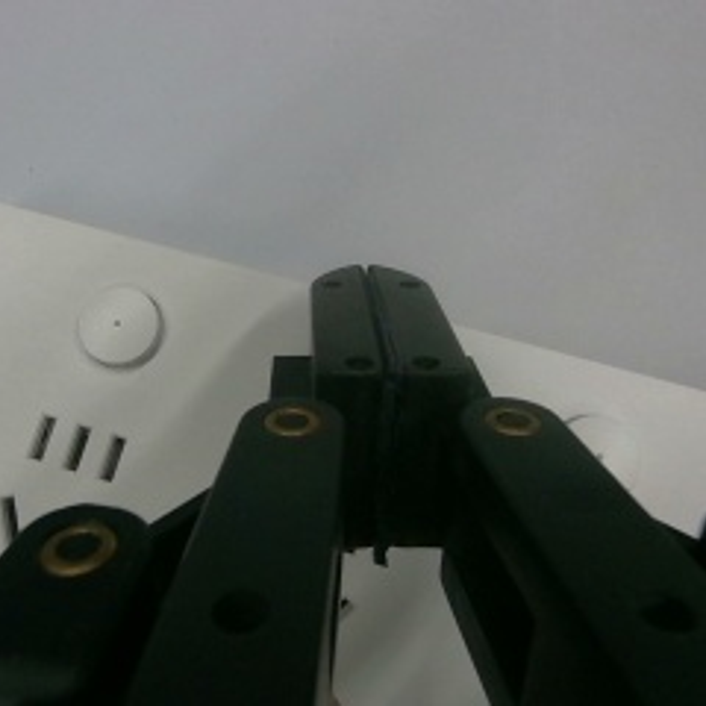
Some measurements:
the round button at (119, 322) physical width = 1.4 centimetres
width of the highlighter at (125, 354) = no highlighter in view
